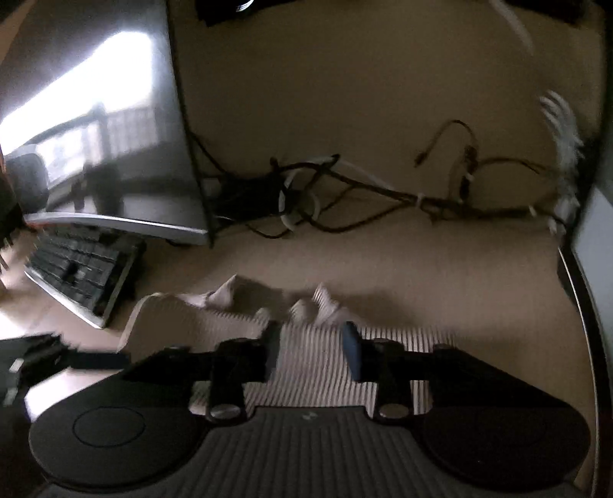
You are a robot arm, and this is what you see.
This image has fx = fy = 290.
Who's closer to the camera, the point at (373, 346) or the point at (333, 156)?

The point at (373, 346).

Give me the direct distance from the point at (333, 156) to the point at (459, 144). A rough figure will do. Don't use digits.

Seventeen centimetres.

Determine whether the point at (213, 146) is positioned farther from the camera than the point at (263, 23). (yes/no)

Yes.

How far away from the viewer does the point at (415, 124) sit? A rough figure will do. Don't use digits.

Thirty-one centimetres.

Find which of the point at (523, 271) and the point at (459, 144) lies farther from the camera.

The point at (459, 144).

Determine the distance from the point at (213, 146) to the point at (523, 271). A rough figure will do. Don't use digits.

Forty-seven centimetres.

